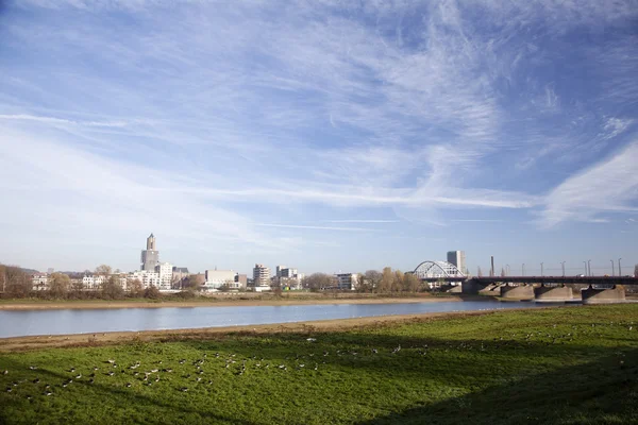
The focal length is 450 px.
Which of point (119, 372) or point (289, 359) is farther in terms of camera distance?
point (289, 359)

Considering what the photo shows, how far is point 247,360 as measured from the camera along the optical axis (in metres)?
22.2

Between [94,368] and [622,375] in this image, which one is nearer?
[622,375]

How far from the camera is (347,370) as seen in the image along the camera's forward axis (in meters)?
20.8

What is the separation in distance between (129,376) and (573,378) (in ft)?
57.6

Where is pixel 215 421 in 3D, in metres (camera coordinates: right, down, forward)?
(-3.10, 6.25, 13.54)

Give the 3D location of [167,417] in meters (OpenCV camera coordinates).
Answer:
(-4.58, 6.19, 13.69)

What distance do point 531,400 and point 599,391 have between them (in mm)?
2161

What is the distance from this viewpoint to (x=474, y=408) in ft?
48.8

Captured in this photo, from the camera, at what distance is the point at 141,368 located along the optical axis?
64.7 feet

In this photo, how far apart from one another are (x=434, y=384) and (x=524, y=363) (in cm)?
587

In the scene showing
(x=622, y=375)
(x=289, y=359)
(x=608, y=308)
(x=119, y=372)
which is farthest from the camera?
(x=608, y=308)

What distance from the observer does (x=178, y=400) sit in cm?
1548

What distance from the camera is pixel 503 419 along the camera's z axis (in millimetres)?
12914

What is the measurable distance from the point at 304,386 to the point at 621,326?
98.6 ft

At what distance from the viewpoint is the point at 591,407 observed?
11461 mm

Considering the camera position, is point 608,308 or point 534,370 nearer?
point 534,370

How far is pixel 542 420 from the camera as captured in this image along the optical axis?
11.6 metres

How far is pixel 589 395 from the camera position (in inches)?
521

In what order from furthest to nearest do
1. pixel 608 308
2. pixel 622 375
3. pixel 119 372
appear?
pixel 608 308, pixel 119 372, pixel 622 375

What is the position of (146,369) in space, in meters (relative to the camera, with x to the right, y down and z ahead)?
(-7.46, 6.77, 19.55)

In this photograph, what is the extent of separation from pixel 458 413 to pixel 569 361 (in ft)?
34.7

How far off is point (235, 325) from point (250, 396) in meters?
41.5
